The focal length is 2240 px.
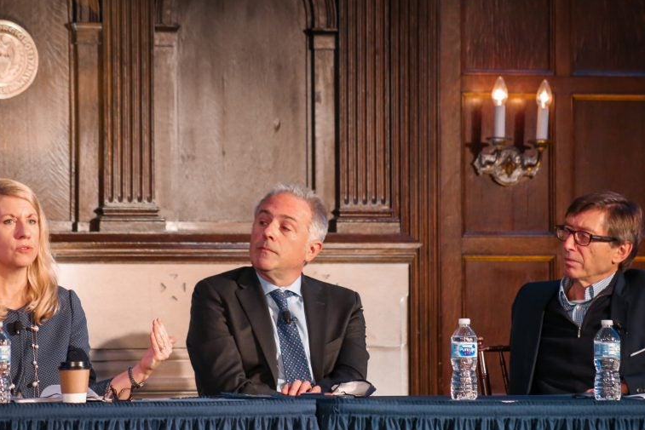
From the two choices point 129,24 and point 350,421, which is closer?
point 350,421

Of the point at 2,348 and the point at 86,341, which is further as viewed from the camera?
the point at 86,341

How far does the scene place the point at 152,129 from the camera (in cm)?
1113

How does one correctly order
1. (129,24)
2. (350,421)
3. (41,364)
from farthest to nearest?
(129,24), (41,364), (350,421)

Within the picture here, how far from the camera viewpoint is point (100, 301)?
10.8 metres

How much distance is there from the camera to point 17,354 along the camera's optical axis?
7426mm

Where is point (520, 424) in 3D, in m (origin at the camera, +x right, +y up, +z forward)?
(0.53, -0.56, 6.04)

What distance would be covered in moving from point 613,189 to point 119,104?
270cm

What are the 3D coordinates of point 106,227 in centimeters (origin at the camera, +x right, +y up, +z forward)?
(-106, -6, 1092)

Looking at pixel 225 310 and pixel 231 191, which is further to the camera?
pixel 231 191

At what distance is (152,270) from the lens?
10841mm

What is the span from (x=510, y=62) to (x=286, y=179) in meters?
1.36

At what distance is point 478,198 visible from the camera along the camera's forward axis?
11.7 metres

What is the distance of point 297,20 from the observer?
37.7ft

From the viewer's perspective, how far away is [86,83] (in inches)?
438

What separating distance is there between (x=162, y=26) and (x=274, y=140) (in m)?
0.84

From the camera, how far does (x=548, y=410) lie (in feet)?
19.9

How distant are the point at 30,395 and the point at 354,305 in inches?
51.2

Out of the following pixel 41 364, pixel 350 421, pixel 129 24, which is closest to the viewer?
pixel 350 421

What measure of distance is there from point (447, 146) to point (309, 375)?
4.16 metres

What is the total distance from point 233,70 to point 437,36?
108 centimetres

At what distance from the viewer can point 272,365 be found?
24.6 ft

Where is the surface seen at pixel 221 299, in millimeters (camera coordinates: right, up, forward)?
(-342, -287, 7621)
